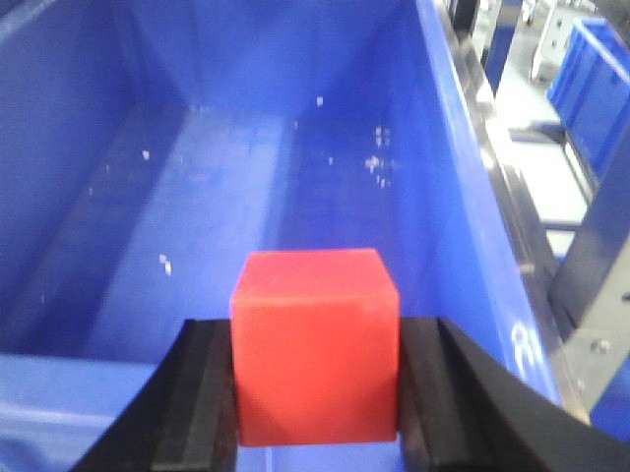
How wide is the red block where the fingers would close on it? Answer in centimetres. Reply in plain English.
About 3.4 cm across.

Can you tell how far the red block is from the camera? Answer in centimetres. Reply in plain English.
I'd estimate 9.9 cm.

